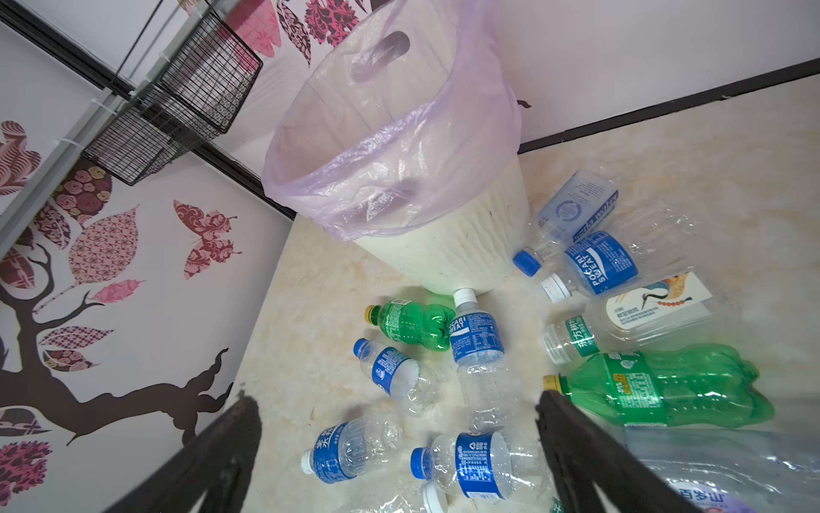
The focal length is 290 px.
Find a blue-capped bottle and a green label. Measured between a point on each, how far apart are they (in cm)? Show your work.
Blue-capped bottle: at (402, 376), depth ≈ 39.0 cm
Green label: at (636, 392), depth ≈ 25.5 cm
Offset across the image ≈ 21.0 cm
Depth offset = 39.0 - 25.5 = 13.5 cm
Straight-line distance = sqrt(offset across the image^2 + depth offset^2) = sqrt(21.0^2 + 13.5^2) = 25.0 cm
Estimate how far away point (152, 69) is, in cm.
53.2
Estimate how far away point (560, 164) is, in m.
0.461
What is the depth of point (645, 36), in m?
0.382
